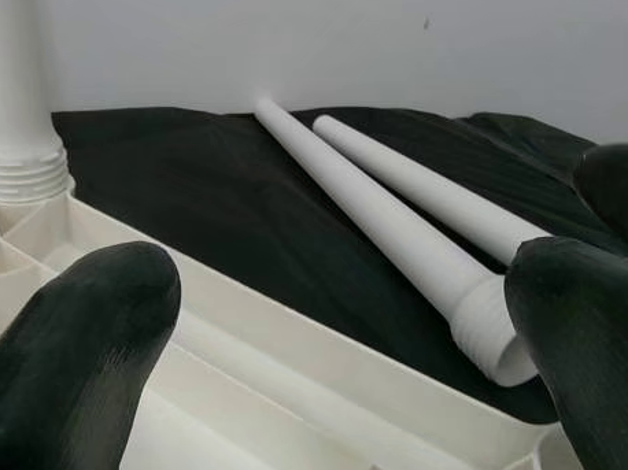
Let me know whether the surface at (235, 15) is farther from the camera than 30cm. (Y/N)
Y
